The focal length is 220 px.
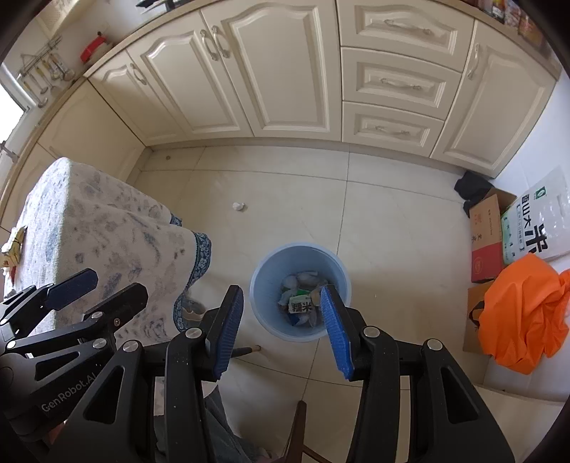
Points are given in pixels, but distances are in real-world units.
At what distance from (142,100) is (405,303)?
1.424 meters

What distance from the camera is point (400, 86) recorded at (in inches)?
19.62

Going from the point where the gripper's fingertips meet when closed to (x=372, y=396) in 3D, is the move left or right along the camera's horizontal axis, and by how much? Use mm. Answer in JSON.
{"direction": "right", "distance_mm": 24}

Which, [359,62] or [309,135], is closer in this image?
[359,62]

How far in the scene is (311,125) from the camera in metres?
0.801

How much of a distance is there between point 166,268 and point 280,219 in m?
0.625

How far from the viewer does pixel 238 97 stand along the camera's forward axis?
2.384 ft

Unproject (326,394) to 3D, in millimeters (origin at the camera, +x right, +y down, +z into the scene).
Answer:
(157, 543, 586)

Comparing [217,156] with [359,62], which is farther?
[217,156]

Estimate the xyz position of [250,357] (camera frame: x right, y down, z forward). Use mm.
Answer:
(-105, 433, 683)

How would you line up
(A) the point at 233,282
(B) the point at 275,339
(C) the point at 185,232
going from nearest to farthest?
(C) the point at 185,232 < (B) the point at 275,339 < (A) the point at 233,282

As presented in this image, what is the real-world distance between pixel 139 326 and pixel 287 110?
824mm

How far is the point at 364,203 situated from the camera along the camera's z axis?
812 millimetres

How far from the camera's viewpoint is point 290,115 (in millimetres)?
777

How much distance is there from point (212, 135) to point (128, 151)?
57.7 cm

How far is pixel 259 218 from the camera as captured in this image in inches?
34.48

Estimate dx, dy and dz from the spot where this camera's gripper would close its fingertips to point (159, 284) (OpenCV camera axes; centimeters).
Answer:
(-15.6, 2.8, 11.8)

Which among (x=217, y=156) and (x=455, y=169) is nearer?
(x=455, y=169)

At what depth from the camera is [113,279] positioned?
0.586ft

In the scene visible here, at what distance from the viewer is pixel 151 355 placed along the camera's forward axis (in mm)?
62

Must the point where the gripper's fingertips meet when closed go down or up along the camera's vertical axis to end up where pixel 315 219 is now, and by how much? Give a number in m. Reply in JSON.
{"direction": "up", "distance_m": 0.089}

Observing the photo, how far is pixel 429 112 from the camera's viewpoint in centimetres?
53.9

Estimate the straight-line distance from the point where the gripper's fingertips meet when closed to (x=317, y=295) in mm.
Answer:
563

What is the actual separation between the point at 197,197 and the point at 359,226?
73.4 centimetres

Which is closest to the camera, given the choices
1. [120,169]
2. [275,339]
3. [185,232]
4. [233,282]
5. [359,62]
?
[185,232]

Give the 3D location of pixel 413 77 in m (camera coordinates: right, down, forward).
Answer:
(0.406, -0.476, 0.448)

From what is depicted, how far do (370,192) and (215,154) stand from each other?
2.579ft
